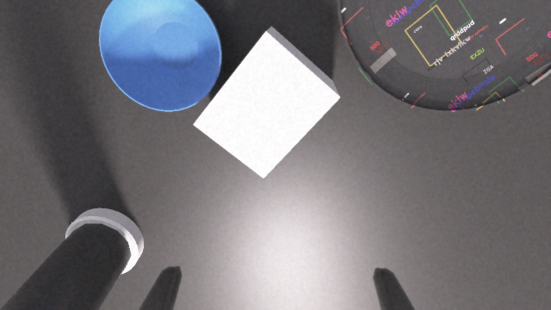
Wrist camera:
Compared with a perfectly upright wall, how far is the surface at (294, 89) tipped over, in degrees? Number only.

90

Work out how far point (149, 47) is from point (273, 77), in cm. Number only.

13.8

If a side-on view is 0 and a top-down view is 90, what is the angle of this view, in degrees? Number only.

66

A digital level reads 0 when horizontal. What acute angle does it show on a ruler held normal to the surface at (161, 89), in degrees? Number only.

42

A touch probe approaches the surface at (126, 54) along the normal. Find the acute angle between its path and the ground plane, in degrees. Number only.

39

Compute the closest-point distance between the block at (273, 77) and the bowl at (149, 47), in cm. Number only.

0.7

